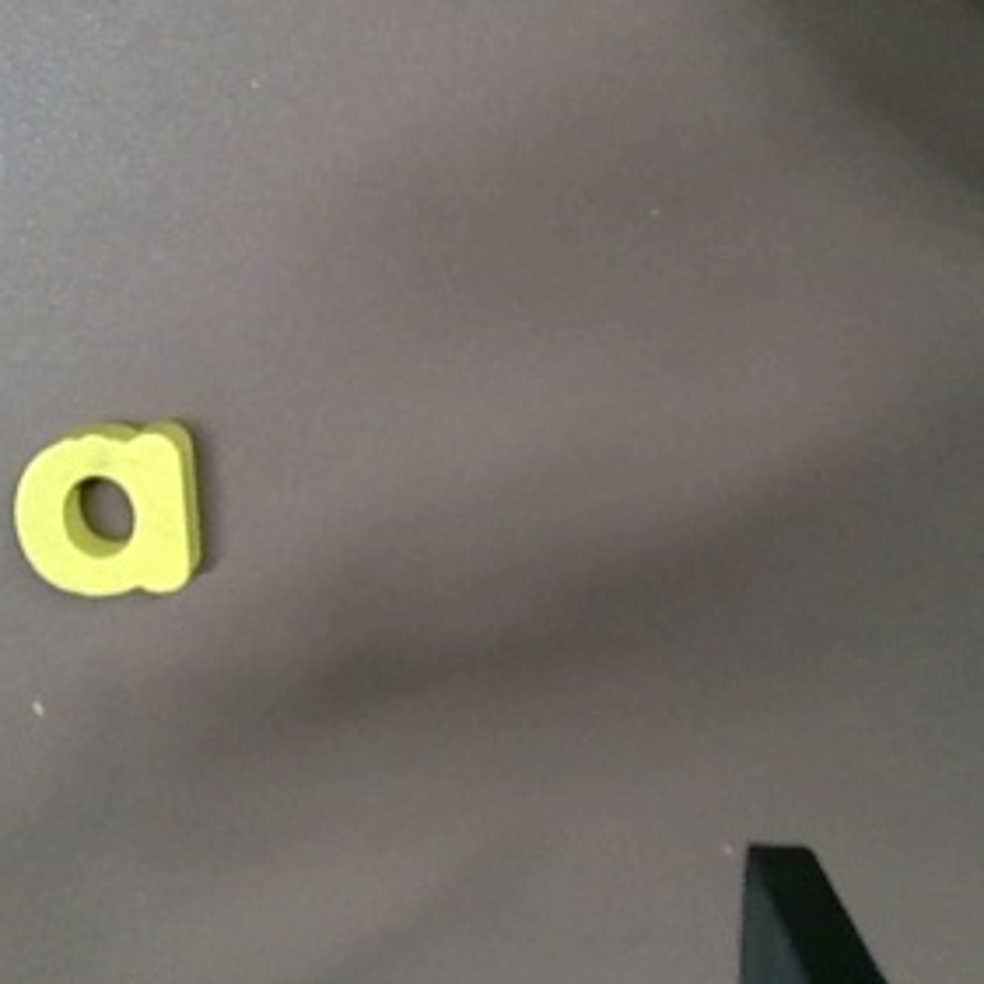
What's the camera depth reading for the yellow letter at [152, 463]?
About 19.5 cm
the yellow letter at [152, 463], width
About 2.6 cm
